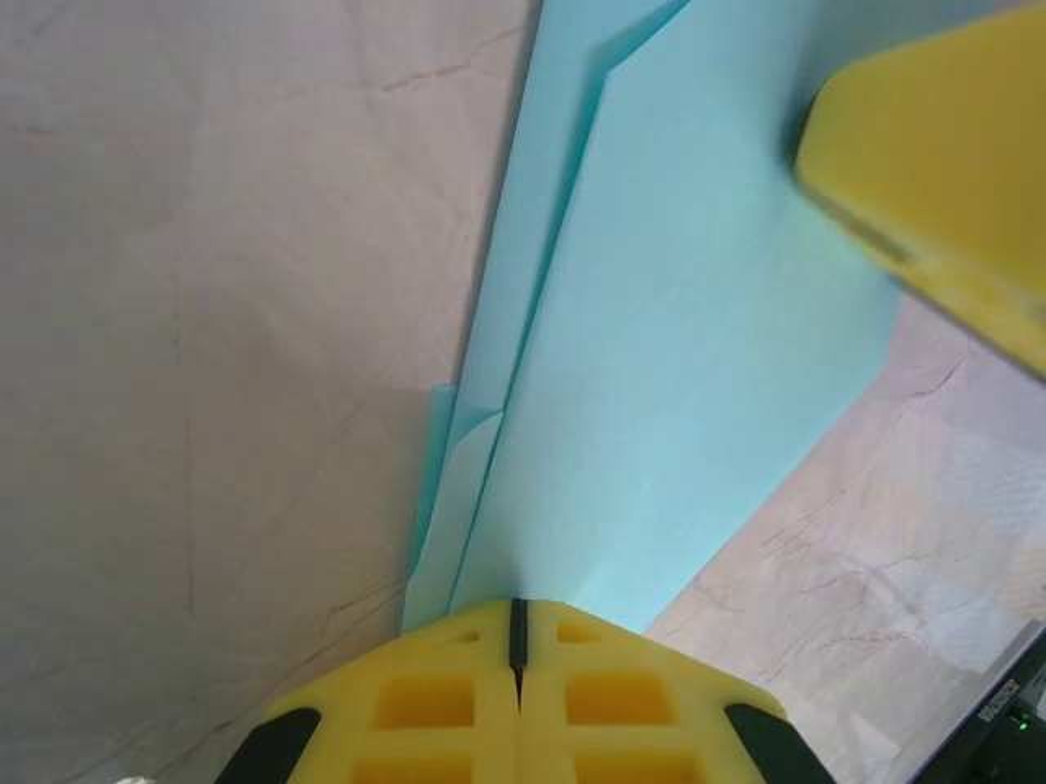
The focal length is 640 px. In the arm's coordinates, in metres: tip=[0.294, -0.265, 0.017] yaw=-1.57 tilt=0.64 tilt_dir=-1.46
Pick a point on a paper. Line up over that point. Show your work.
Paper: pixel (710, 327)
Where the gripper would land: (508, 626)
Error right in the picture ≈ 0.037 m
Error up in the picture ≈ 0.040 m
Picture right, in the arm's axes = (cos(yaw), sin(yaw)) = (cos(-1.57), sin(-1.57)) = (0.001, -1.000)
Picture up, in the arm's axes = (-sin(yaw), cos(yaw)) = (1.000, 0.001)
Move = error right · picture right + error up · picture up = 0.037 · (0.001, -1.000) + 0.040 · (1.000, 0.001) = (0.040, -0.037) m
New position = tip + move = (0.294, -0.265) + (0.040, -0.037) = (0.334, -0.302) m
Length of the move = √(0.040² + (-0.037)²) = 0.054 m
Lined up already (within 0.02 m)? 0.054 ≥ 0.02, so no
